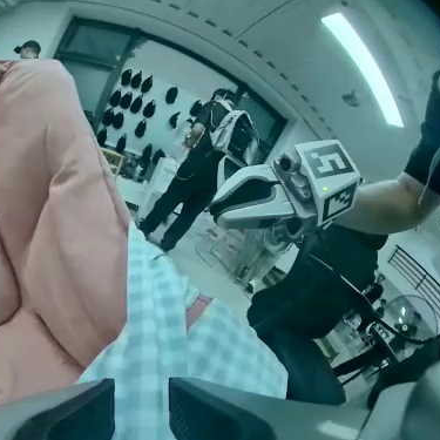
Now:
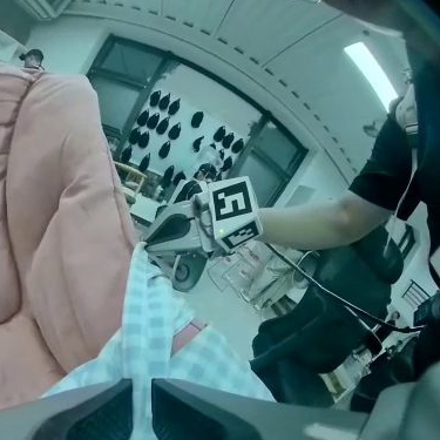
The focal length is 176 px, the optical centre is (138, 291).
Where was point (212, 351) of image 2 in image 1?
[223, 322]
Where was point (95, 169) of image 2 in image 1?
[82, 154]
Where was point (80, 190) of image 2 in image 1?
[69, 177]
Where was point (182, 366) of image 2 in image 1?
[198, 339]
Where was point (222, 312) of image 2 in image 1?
[213, 287]
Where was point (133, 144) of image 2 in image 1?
[107, 126]
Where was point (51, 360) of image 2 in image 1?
[61, 353]
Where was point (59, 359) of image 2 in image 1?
[70, 350]
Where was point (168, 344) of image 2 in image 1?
[182, 319]
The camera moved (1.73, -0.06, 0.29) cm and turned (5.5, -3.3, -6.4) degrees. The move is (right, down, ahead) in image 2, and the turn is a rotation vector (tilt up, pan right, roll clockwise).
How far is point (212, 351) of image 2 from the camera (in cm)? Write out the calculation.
Same point in image 1: (223, 322)
Lens distortion: too large to triangulate
Estimated depth ~ 15.1 cm
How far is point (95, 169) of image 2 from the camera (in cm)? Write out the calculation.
Same point in image 1: (82, 154)
Lens distortion: too large to triangulate
Estimated depth ~ 23.2 cm
